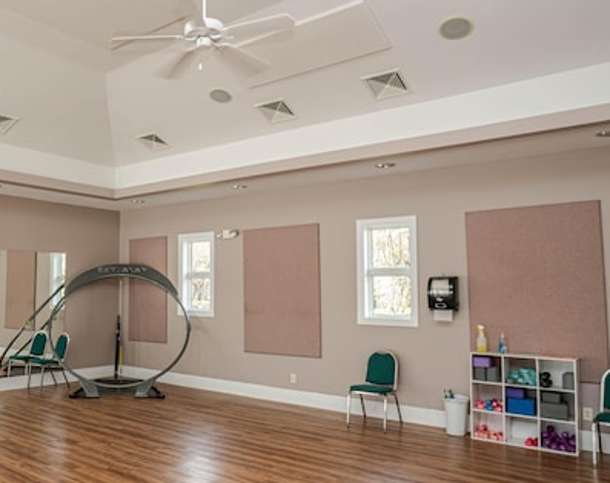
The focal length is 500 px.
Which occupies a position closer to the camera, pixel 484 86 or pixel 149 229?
pixel 484 86

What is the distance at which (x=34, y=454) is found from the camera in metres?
4.32

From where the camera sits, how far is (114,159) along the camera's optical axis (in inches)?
295

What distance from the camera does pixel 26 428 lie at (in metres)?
5.18

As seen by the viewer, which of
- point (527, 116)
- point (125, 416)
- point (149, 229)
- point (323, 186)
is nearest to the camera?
point (527, 116)

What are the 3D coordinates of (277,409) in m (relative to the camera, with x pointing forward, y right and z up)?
(6.45, -0.37, -2.24)

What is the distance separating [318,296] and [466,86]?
3.06 m

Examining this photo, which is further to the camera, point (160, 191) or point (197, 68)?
point (160, 191)

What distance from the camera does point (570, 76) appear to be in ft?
15.7

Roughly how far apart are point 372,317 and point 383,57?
10.0ft

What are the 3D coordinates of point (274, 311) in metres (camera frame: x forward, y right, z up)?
(7.15, -0.46, -1.02)

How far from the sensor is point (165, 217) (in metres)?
8.44

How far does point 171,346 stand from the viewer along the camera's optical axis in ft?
26.6

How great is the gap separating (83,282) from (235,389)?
3.05m

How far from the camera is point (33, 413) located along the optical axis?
5878 mm

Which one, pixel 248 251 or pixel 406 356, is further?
pixel 248 251

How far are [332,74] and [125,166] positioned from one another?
13.0ft

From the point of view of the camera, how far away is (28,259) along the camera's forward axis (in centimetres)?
752

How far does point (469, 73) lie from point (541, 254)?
6.69 ft

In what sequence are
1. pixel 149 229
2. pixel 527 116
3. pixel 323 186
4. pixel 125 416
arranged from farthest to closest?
pixel 149 229 > pixel 323 186 > pixel 125 416 > pixel 527 116

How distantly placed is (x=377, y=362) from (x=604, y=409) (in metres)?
2.26

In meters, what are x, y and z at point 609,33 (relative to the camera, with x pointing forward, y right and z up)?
(4.42, 2.34, 1.59)

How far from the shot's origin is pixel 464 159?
587 centimetres
